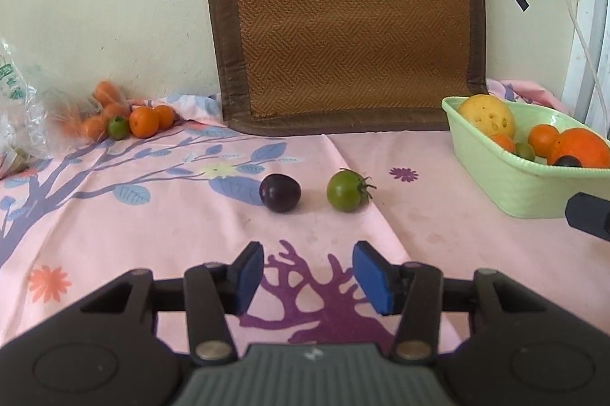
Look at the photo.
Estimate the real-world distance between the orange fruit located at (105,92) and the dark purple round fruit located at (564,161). 496 mm
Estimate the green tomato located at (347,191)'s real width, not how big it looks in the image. 30 mm
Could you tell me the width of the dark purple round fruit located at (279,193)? 28 mm
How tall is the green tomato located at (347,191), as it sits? 26 mm
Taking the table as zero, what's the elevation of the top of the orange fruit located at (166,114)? 19 mm
